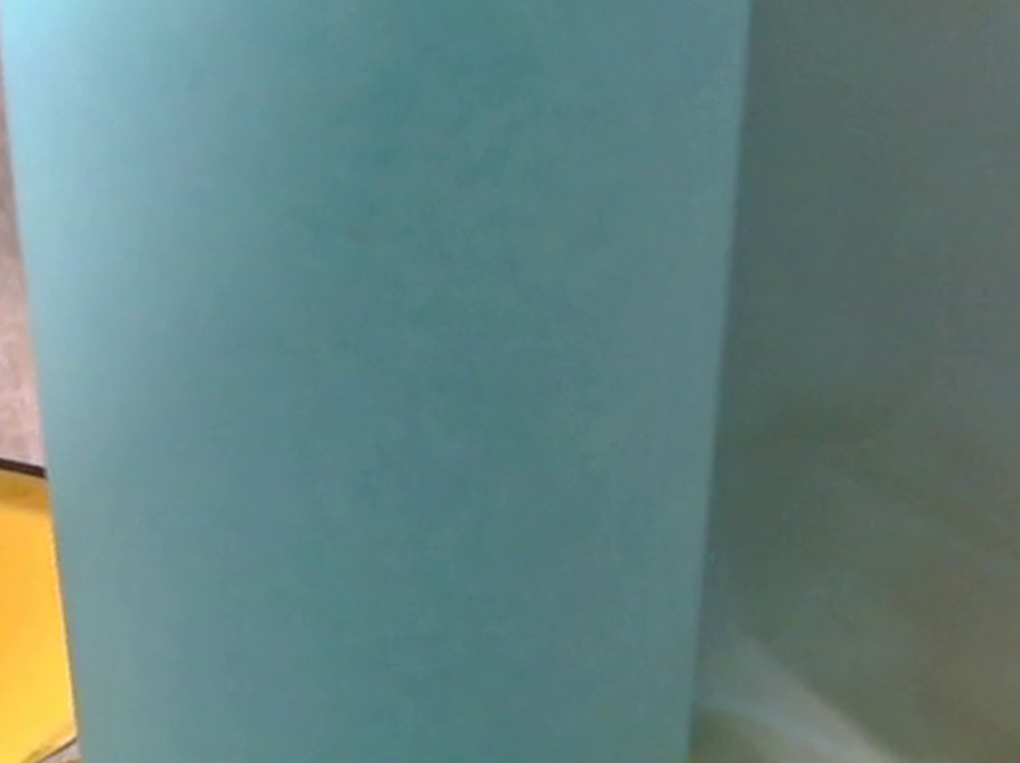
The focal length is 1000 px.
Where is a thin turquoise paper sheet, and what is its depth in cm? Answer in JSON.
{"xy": [375, 80], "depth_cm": 4.3}
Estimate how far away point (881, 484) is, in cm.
8.9
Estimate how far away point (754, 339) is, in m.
0.096
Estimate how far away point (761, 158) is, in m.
0.090
